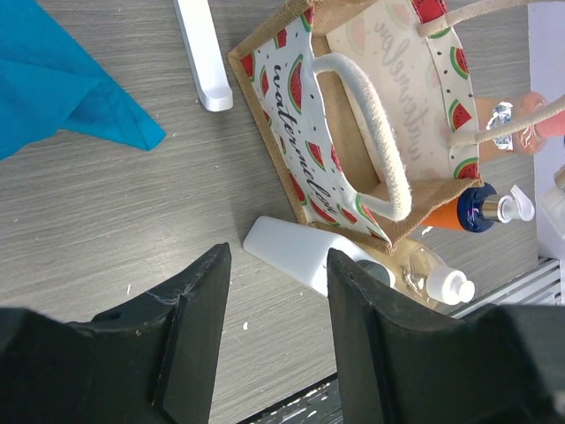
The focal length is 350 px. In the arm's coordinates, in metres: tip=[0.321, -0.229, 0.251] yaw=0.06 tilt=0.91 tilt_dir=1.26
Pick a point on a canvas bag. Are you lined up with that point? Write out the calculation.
Canvas bag: pixel (291, 116)
Going straight down, the gripper lands at: (181, 216)
Error right in the image ≈ 0.076 m
Error up in the image ≈ 0.093 m
Image right, in the arm's axes = (cos(yaw), sin(yaw)) = (cos(0.06), sin(0.06)) = (0.998, 0.060)
Image up, in the arm's axes = (-sin(yaw), cos(yaw)) = (-0.060, 0.998)
Move = error right · image right + error up · image up = 0.076 · (0.998, 0.060) + 0.093 · (-0.060, 0.998) = (0.070, 0.097) m
Target = tip + move = (0.321, -0.229) + (0.070, 0.097) = (0.391, -0.132) m
Length of the move = √(0.070² + 0.097²) = 0.120 m
Lined up (within 0.02 m)? 0.120 ≥ 0.02, so no
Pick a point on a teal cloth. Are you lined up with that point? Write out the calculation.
Teal cloth: pixel (53, 79)
Going straight down, the gripper lands at: (181, 216)
Error right in the image ≈ -0.109 m
Error up in the image ≈ 0.118 m
Image right, in the arm's axes = (cos(yaw), sin(yaw)) = (cos(0.06), sin(0.06)) = (0.998, 0.060)
Image up, in the arm's axes = (-sin(yaw), cos(yaw)) = (-0.060, 0.998)
Move = error right · image right + error up · image up = -0.109 · (0.998, 0.060) + 0.118 · (-0.060, 0.998) = (-0.116, 0.111) m
Target = tip + move = (0.321, -0.229) + (-0.116, 0.111) = (0.205, -0.118) m
Length of the move = √((-0.116)² + 0.111²) = 0.161 m
Lined up (within 0.02 m)? 0.161 ≥ 0.02, so no
